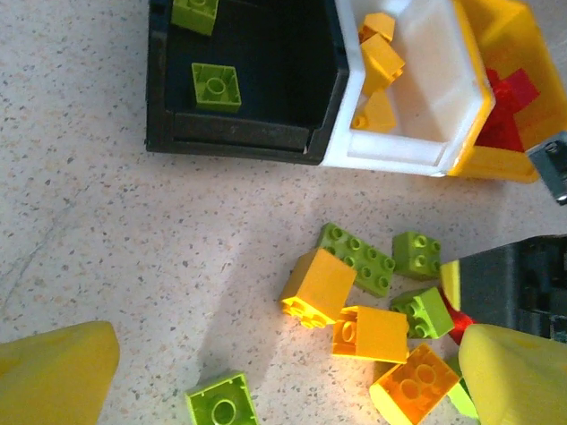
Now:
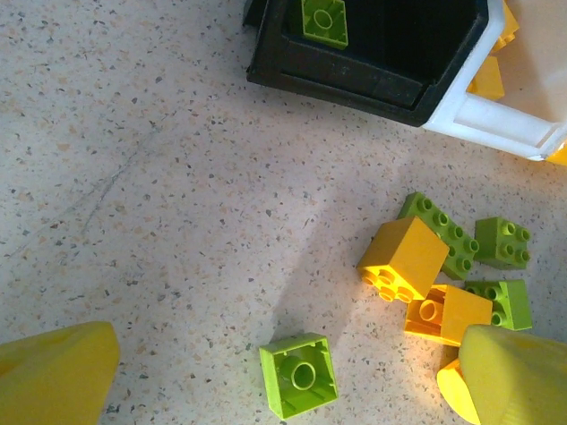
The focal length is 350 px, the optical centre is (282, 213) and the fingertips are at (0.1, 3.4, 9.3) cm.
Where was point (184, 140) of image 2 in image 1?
[99, 210]
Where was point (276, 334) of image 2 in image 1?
[203, 376]
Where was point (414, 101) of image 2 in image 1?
[305, 145]
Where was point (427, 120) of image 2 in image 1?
[323, 158]
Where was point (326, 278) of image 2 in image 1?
[248, 316]
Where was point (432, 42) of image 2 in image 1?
[314, 92]
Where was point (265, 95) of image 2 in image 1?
[173, 158]
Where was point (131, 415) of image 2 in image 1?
out of view
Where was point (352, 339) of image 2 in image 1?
[280, 370]
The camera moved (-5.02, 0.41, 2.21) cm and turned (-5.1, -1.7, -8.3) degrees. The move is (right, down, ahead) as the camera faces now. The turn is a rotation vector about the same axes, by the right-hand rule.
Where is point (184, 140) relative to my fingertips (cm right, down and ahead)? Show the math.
Match in image 1: (99, 210)
Lens distortion: small
Without the rotation = (99, 210) rotated by (5.1, 1.7, 8.3) degrees = (115, 154)
Disparity in x = 115 - 184 = -69 px
Pixels from centre = 115 - 282 = -167 px
Depth = (focal length × move right - pixels from centre × move ahead) / disparity = (350 × (-5.02) - (-167) × 2.21) / (-69) = (-1757 - (-369.07)) / (-69) = -1387.93 / (-69) = 20.1 cm
Right of the camera = (x - centre x) × depth / focal length = (184 - 282) × 20.1 / 350 = -5.6 cm
Down from the camera = (y - centre y) × depth / focal length = (140 - 213) × 20.1 / 350 = -4.2 cm
From the fingertips = (right, down, depth) - fingertips = (-5.6, -4.2, 20.1) - (0.1, 3.4, 9.3) = (-5.7, -7.6, 10.8) cm
Between the fingers? no
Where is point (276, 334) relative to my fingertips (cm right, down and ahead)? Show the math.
Match in image 1: (203, 376)
Lens distortion: small
Without the rotation = (203, 376) rotated by (5.1, 1.7, 8.3) degrees = (197, 327)
Disparity in x = 197 - 276 = -79 px
Pixels from centre = 197 - 282 = -85 px
Depth = (focal length × move right - pixels from centre × move ahead) / disparity = (350 × (-5.02) - (-85) × 2.21) / (-79) = (-1757 - (-187.85)) / (-79) = -1569.15 / (-79) = 19.9 cm
Right of the camera = (x - centre x) × depth / focal length = (276 - 282) × 19.9 / 350 = -0.3 cm
Down from the camera = (y - centre y) × depth / focal length = (334 - 213) × 19.9 / 350 = 6.9 cm
From the fingertips = (right, down, depth) - fingertips = (-0.3, 6.9, 19.9) - (0.1, 3.4, 9.3) = (-0.4, 3.5, 10.6) cm
Between the fingers? no
